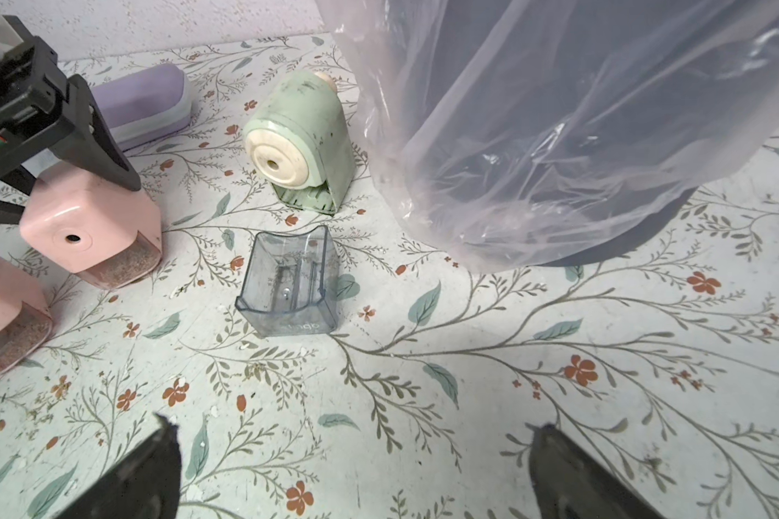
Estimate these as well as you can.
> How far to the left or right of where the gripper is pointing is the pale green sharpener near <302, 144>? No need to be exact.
38 millimetres left.
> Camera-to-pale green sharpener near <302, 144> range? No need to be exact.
Roughly 238 millimetres.
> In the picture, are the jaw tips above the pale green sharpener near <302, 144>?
No.
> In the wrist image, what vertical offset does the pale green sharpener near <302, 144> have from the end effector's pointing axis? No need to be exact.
35 millimetres up.
